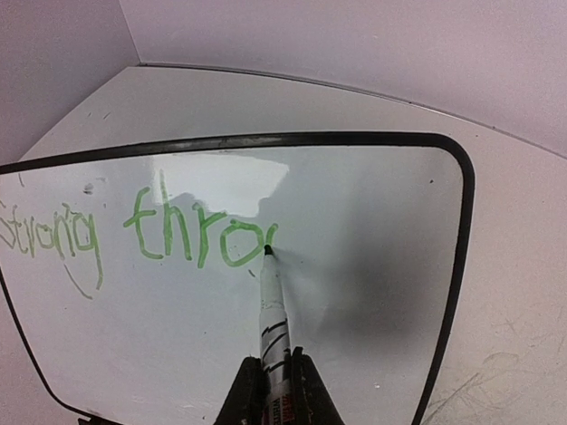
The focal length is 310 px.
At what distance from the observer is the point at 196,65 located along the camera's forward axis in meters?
0.66

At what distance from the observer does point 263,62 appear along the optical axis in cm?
58.4

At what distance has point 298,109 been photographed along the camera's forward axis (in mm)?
469

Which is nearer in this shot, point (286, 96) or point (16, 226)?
point (16, 226)

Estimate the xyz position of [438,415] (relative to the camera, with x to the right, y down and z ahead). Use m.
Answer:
(0.130, 0.168, 0.200)

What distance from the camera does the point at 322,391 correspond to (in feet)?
0.23

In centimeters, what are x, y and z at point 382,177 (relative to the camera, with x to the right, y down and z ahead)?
(4.1, -1.4, 12.3)

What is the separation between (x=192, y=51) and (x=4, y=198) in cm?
60.8

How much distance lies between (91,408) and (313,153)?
0.849 ft

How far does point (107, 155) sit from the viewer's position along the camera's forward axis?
13.3cm

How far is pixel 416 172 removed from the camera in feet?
0.40

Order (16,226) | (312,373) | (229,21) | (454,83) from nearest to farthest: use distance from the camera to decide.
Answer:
(312,373) → (16,226) → (454,83) → (229,21)

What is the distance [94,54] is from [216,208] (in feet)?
2.44

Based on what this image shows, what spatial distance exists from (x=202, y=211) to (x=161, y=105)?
19.00 inches

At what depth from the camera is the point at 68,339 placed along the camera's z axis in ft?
0.55

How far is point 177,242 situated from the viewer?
14.0cm

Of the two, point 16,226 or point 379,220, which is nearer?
point 379,220

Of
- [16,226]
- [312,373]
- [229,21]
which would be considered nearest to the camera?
[312,373]

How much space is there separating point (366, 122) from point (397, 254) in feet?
1.14

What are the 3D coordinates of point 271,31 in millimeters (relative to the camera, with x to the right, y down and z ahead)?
(-21, -339, 517)

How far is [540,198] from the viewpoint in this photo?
0.32 m

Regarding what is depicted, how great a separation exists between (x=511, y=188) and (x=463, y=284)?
0.567 ft
